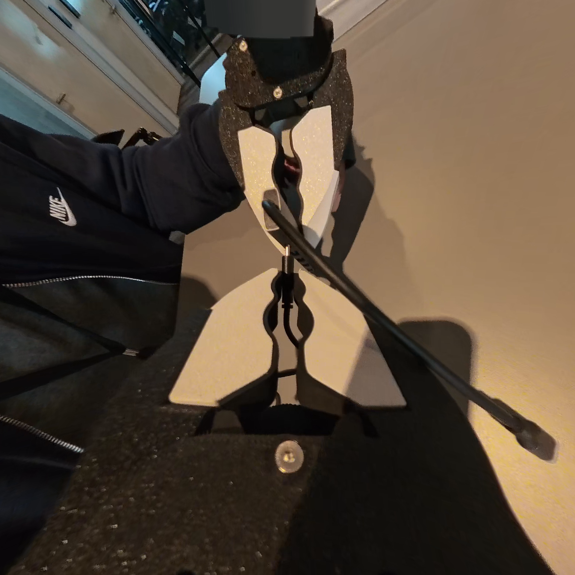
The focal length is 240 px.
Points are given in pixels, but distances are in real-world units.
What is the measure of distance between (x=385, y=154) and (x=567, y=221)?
0.149 m

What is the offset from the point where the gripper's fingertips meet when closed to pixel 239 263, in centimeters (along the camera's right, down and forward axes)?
(-6.1, -2.3, 16.0)

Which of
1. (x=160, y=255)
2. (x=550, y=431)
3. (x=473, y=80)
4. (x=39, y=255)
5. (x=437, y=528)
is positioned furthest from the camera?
(x=160, y=255)

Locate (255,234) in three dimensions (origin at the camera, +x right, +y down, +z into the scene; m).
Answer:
(-0.041, -0.067, 0.307)

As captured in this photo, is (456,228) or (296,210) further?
(296,210)

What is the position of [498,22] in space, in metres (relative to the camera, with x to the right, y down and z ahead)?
(0.193, -0.242, 0.220)

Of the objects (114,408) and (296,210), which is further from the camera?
(296,210)

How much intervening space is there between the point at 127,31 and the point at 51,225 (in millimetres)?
4169

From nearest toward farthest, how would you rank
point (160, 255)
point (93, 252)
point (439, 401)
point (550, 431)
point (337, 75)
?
1. point (439, 401)
2. point (550, 431)
3. point (337, 75)
4. point (93, 252)
5. point (160, 255)

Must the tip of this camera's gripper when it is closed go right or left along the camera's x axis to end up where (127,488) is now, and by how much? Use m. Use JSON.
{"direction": "left", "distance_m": 0.030}

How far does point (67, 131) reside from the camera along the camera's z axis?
1879mm

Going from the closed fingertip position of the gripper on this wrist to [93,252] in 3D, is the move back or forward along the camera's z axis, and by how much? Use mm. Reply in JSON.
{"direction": "forward", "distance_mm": 144}

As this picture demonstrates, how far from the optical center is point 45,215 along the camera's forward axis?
26.3 centimetres

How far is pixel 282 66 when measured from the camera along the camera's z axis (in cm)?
15.5

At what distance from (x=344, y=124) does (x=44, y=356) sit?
32.6cm

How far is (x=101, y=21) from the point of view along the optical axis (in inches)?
98.34

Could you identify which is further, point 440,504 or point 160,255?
point 160,255

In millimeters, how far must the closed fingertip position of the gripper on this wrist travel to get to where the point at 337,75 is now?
128

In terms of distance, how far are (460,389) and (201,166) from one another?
322mm

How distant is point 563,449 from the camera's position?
12.2 centimetres

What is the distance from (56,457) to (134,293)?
0.580 ft

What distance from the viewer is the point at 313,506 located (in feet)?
0.142

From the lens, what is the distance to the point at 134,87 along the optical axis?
247.7 centimetres

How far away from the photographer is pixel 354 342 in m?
0.083

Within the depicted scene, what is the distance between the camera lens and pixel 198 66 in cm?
332.3

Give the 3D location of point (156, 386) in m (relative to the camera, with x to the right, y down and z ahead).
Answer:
(-0.036, 0.027, 0.066)

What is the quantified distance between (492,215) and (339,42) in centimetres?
35.2
